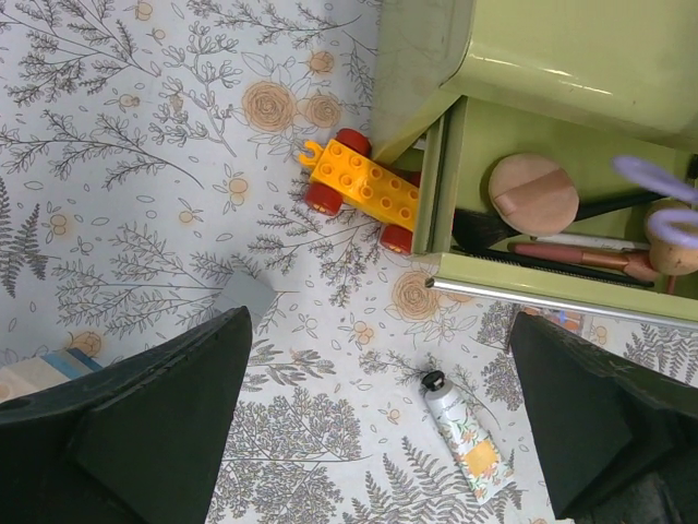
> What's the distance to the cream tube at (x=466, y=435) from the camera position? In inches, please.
13.7 inches.
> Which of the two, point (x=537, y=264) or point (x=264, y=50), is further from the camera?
Point (x=264, y=50) is more distant.
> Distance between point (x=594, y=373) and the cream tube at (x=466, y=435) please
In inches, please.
About 11.1 inches apart.
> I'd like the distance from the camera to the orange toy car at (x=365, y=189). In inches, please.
The camera is 13.3 inches from the orange toy car at (x=365, y=189).
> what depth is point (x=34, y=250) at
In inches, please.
That's 12.6 inches.
